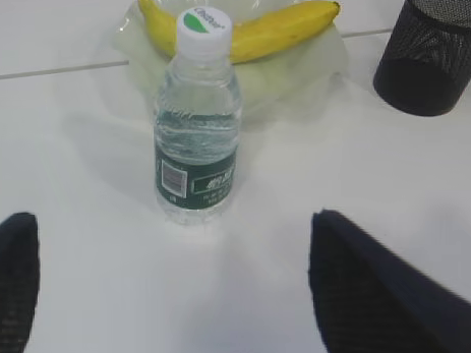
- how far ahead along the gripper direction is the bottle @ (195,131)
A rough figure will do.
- 0.19 metres
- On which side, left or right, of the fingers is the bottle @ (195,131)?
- Right
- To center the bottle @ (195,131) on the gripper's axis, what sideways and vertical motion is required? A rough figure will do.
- 0.02 metres to the right / 0.05 metres down
